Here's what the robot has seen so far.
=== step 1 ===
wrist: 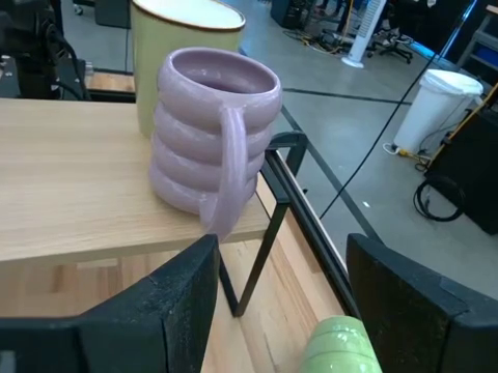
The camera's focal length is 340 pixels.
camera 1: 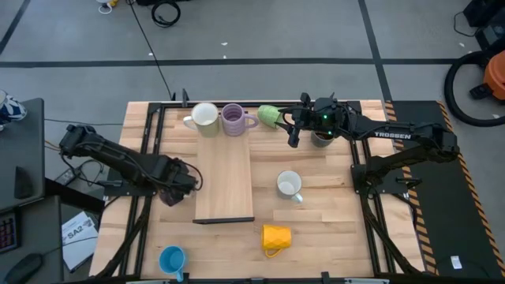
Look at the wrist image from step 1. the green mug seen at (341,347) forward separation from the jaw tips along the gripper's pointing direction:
0.132 metres.
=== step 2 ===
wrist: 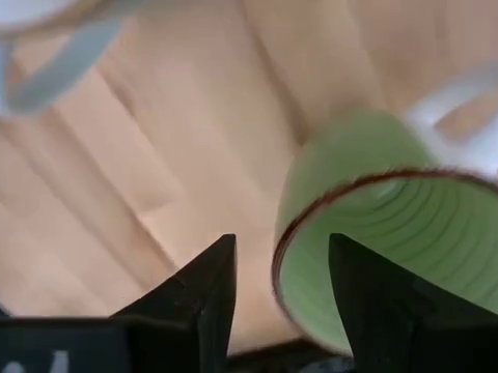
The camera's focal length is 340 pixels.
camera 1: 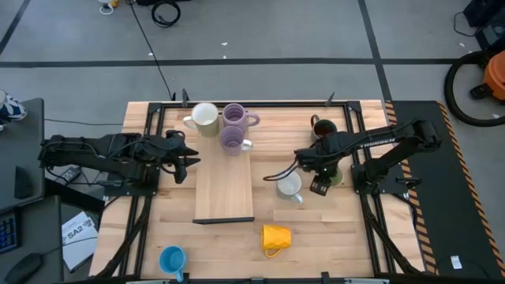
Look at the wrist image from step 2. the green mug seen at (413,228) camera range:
0.153 metres.
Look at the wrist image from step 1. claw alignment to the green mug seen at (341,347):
0.066 metres right / 0.182 metres down.
